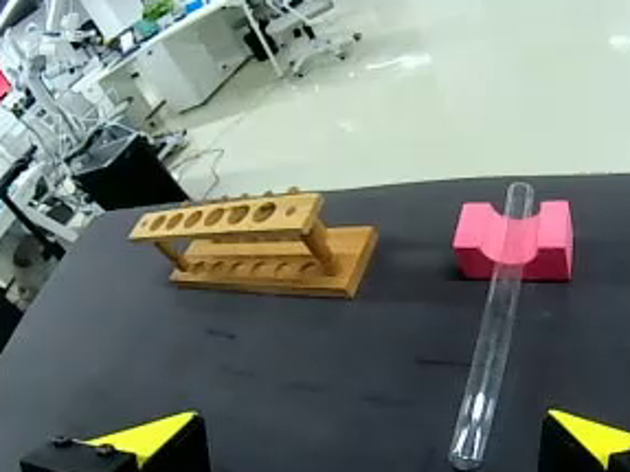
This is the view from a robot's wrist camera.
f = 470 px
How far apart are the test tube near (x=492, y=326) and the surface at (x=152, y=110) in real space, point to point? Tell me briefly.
455.8 cm
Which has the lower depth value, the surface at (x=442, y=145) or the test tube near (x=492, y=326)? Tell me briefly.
The test tube near (x=492, y=326), it seems.
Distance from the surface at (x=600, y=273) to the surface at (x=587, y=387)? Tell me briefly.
~8.8 cm
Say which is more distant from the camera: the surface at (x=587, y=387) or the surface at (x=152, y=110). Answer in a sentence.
I'd go with the surface at (x=152, y=110).
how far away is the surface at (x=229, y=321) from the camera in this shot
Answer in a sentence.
The depth is 42.5 cm.
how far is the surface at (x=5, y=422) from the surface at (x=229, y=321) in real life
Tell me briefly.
About 42.4 cm, straight-line.
